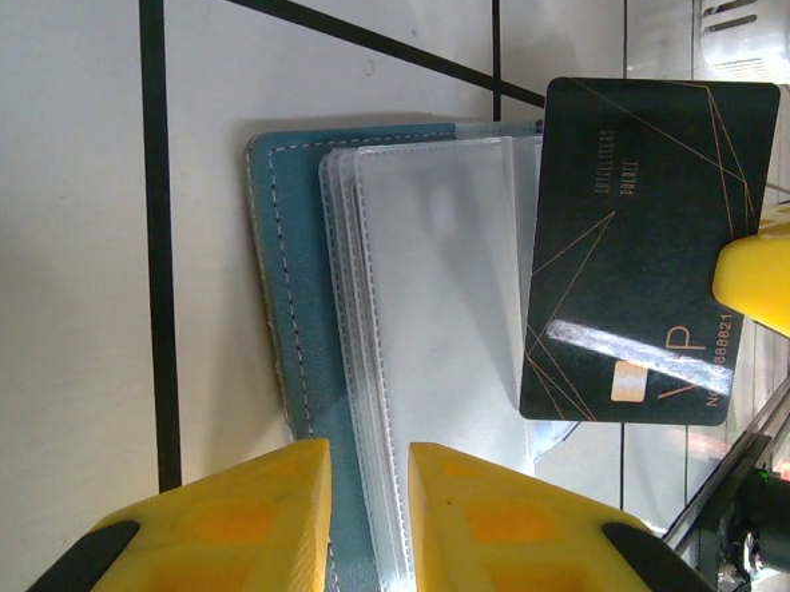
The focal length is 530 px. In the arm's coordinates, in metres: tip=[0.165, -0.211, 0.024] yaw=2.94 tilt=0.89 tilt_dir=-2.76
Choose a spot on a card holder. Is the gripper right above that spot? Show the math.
Card holder: at (285, 298)
Spot straight below the gripper: (335, 455)
Gap right in the image ≈ -0.010 m
Gap up in the image ≈ 0.031 m
Image right, in the arm's axes = (cos(yaw), sin(yaw)) = (cos(2.94), sin(2.94)) = (-0.980, 0.200)
Image up, in the arm's axes = (-sin(yaw), cos(yaw)) = (-0.200, -0.980)
Move = gap right × image right + gap up × image up = -0.010 × (-0.980, 0.200) + 0.031 × (-0.200, -0.980) = (0.004, -0.032) m
New position = tip + move = (0.165, -0.211) + (0.004, -0.032) = (0.169, -0.243) m
Distance to move = √(0.004² + (-0.032)²) = 0.032 m
Lined up (within 0.02 m)? 0.032 ≥ 0.02, so no
